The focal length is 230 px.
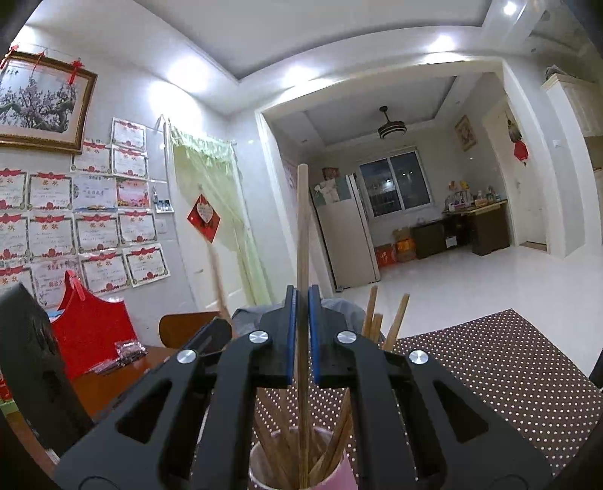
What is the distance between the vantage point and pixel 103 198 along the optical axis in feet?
2.798

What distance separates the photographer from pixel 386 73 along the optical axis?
1.832 metres

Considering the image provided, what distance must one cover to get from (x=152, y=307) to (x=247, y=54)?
80.60 inches

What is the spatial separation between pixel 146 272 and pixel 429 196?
451.7cm

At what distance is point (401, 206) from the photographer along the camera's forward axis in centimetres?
419.6

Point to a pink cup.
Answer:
[339,477]

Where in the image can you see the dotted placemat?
(490,358)

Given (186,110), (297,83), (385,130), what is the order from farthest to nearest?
(385,130), (297,83), (186,110)

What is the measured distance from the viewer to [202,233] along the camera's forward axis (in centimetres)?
175.1

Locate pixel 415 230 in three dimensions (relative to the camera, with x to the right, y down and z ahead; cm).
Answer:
(207.2, -4.9, 382.6)

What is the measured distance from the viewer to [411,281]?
111.23 inches

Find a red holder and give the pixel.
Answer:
(91,332)

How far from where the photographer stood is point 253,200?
2.280 meters

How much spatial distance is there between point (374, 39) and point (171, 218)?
2210 millimetres

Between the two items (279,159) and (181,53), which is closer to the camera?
(181,53)

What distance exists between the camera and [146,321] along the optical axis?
3.110 ft

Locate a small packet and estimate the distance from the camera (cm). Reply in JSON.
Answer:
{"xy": [124, 349], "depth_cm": 58.9}

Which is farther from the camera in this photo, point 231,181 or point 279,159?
point 279,159

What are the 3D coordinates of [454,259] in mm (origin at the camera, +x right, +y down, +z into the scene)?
(2381, 411, 3013)

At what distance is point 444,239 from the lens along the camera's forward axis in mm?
3629

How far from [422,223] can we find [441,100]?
230.2cm
